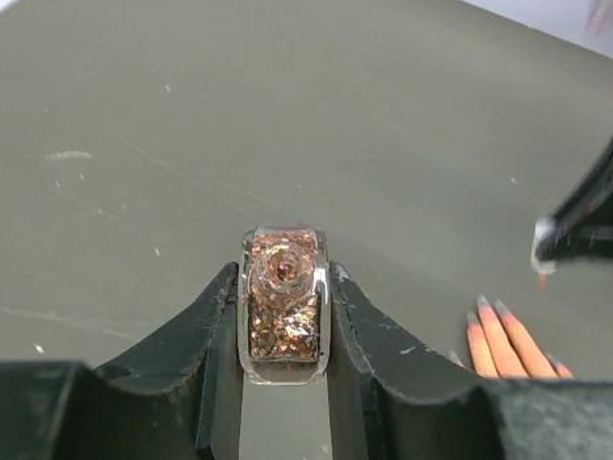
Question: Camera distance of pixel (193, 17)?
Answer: Approximately 57.1cm

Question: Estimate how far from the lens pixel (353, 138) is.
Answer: Approximately 50.7cm

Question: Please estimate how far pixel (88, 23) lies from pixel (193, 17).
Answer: Approximately 11.7cm

